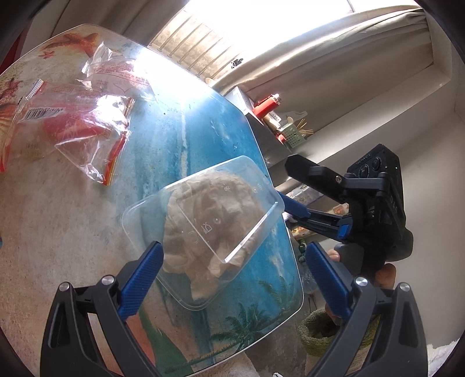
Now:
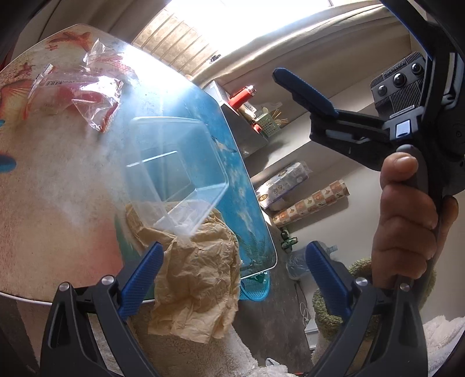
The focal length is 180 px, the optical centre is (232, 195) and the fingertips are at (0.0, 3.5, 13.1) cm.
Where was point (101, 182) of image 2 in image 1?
[112, 259]
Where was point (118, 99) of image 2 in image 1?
[126, 128]
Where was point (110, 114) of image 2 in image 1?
[114, 154]
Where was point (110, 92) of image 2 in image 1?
[114, 119]
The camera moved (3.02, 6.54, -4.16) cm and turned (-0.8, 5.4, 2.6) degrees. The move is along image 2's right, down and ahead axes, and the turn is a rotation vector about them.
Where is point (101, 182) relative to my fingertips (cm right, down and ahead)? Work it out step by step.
Same point in image 1: (112, 259)
Lens distortion: too large to triangulate
Estimated depth ≈ 14.3 cm
Right of the camera ≈ -13.1 cm
Down from the camera ≈ -1.3 cm
Offset = (right, down, depth) - fingertips = (-13.1, -1.3, 14.3) - (0.0, 3.5, 13.1) = (-13.1, -4.8, 1.2) cm
Is that point where the fingertips would close? no
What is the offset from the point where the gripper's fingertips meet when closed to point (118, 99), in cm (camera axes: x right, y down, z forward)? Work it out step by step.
Same point in image 1: (126, 128)
Lens distortion: too large to triangulate
Estimated depth ≈ 17.1 cm
Right of the camera ≈ -14.7 cm
Down from the camera ≈ -12.3 cm
Offset = (right, down, depth) - fingertips = (-14.7, -12.3, 17.1) - (0.0, 3.5, 13.1) = (-14.7, -15.8, 4.0) cm
Is that point where the fingertips would close? no
